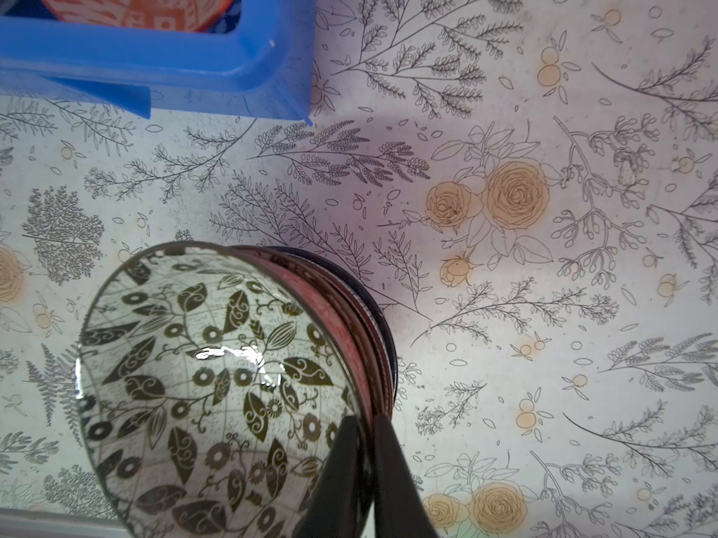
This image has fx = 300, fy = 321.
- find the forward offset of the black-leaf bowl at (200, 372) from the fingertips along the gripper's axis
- 5 cm
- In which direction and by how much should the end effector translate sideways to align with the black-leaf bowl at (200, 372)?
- left by 8 cm
